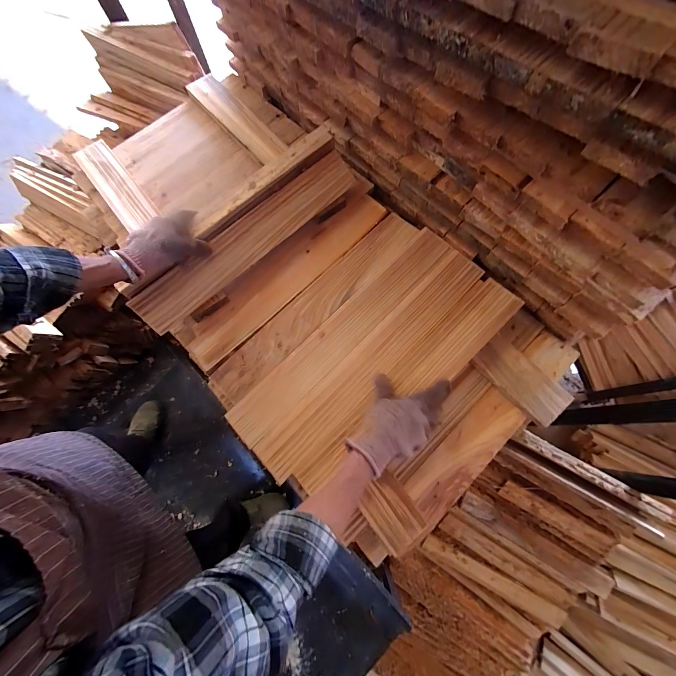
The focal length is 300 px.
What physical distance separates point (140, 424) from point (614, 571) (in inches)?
74.98

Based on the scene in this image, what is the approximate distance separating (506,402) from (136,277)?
0.634 metres

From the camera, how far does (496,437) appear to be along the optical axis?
504 millimetres

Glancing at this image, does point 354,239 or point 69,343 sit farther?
point 69,343

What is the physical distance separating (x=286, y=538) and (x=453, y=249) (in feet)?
1.765

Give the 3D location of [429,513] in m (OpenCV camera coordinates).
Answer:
(0.146, 0.278, 0.476)

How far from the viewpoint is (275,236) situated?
560 millimetres

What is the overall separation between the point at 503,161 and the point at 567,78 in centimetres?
11.8

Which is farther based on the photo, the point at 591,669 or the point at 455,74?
the point at 591,669

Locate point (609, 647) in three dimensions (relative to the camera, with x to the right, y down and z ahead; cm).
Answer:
(116.4, 132.6, 128.1)

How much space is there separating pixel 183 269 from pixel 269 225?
6.66 inches

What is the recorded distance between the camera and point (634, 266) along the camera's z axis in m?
0.389

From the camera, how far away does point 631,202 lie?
36.3 cm

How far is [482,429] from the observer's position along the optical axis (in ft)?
1.676

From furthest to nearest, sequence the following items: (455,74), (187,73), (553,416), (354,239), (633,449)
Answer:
(633,449), (187,73), (354,239), (553,416), (455,74)

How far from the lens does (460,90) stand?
1.297 ft

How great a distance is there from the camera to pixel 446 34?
356 millimetres

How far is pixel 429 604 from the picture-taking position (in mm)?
1182

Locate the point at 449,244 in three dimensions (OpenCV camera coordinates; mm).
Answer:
(215, -181, 578)

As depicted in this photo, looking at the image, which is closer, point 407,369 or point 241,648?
point 241,648

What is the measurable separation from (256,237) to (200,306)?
16.2 cm

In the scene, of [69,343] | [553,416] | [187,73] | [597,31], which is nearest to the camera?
[597,31]

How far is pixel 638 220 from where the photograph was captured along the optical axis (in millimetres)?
354
